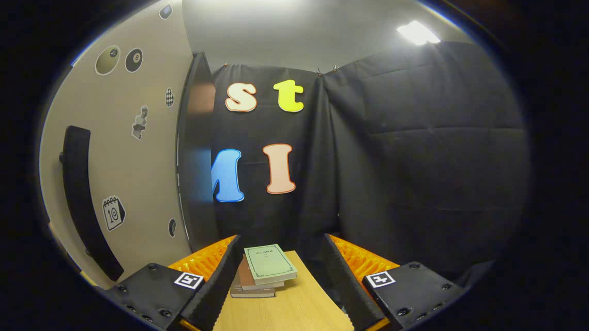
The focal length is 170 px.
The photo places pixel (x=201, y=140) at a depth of 45.7 cm.
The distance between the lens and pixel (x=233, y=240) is 12.4 cm.
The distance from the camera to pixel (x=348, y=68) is 86.4 cm.
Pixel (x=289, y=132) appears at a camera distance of 91.5 cm.
